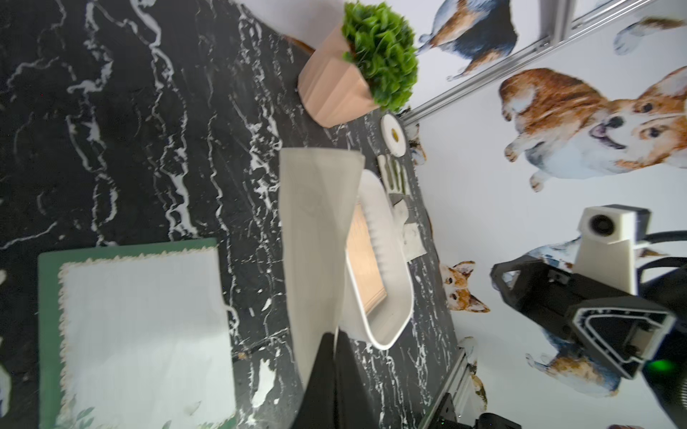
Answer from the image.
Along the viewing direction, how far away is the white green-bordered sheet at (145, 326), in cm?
19.3 centimetres from the camera.

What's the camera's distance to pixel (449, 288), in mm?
Roughly 780 millimetres.

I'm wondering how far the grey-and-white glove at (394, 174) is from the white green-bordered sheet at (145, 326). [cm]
Best guess: 56.4 centimetres.

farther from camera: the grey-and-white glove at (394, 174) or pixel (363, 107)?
The grey-and-white glove at (394, 174) sits farther back.

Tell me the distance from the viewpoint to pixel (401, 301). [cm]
Looks like 42.9 centimetres.

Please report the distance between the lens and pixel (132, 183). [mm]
I'd estimate 212 millimetres.

